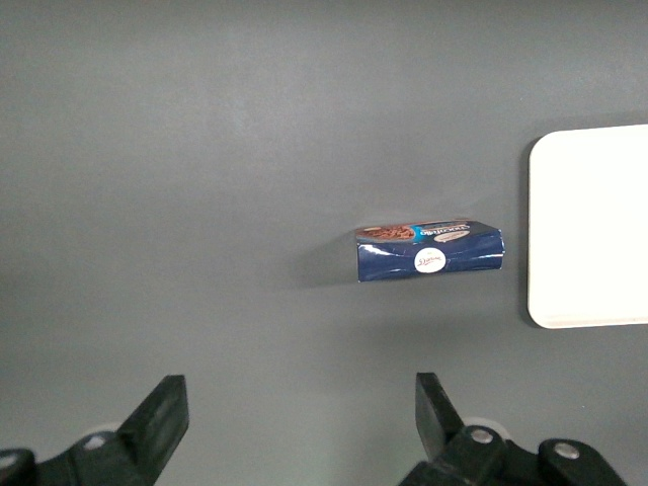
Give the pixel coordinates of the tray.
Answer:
(592, 232)

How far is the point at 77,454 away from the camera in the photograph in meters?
0.10

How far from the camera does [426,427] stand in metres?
0.13

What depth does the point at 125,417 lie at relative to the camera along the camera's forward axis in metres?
0.46

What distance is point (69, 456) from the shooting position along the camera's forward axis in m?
0.10

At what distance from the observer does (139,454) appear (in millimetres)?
112

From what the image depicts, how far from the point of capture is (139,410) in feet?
0.40

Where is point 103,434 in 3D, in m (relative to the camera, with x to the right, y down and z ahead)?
(-0.062, 0.052, 0.108)

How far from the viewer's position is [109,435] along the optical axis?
4.25 inches

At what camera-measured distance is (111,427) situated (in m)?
0.46

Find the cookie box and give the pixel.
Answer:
(429, 251)
